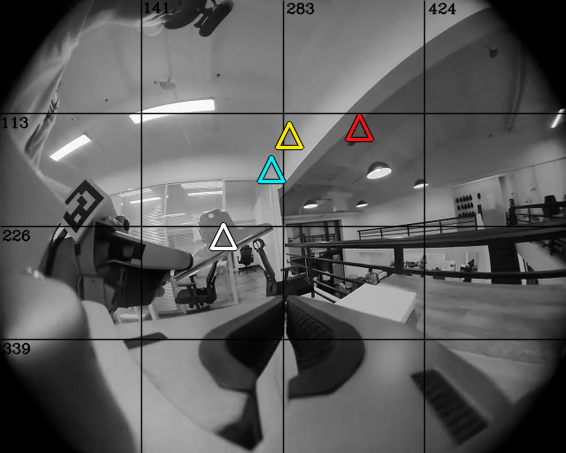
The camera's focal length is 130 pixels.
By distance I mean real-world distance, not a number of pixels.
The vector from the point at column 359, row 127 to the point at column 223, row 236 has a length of 3.78 meters.
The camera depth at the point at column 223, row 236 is 0.21 meters.
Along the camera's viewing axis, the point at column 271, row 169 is 2.70 meters out.
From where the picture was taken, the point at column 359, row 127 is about 2.46 meters away.
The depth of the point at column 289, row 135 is 2.11 meters.
